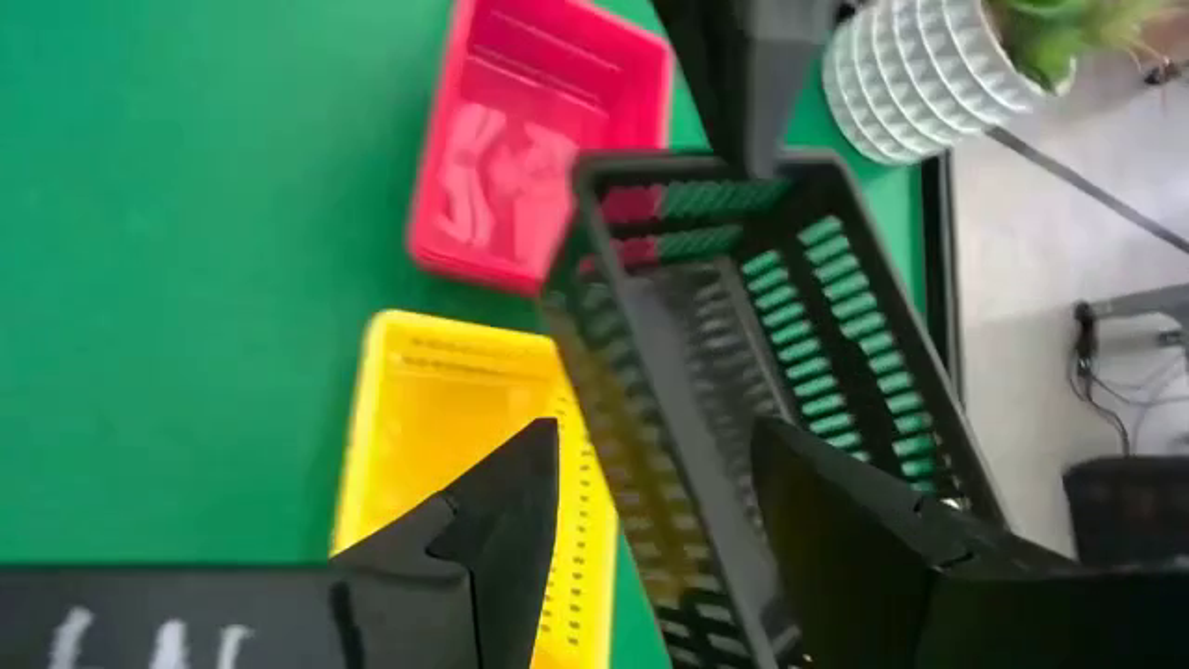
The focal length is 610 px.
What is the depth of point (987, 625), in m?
0.051
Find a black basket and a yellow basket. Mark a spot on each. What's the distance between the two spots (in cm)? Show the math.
Black basket: pixel (725, 305), depth ≈ 21.2 cm
Yellow basket: pixel (459, 380), depth ≈ 29.2 cm
Offset across the image ≈ 11.6 cm
Depth offset = 29.2 - 21.2 = 8.0 cm
Distance = √(offset across the image² + depth offset²) = √(11.6² + 8.0²) = 14.1 cm
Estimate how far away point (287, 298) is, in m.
0.272
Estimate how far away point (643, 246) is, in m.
0.184
